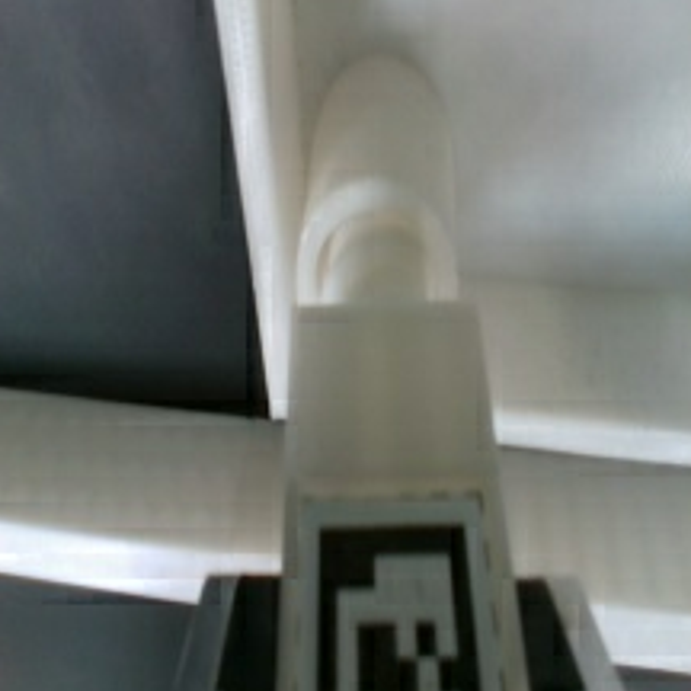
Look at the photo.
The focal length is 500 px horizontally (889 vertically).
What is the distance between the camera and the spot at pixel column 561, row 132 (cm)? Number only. 11.6
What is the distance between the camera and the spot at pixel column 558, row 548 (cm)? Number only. 15.7
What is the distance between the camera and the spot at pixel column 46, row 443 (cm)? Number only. 17.6
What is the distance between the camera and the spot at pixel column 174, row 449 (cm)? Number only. 17.4
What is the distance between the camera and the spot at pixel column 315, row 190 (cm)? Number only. 9.7
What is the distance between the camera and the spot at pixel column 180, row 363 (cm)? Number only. 17.1
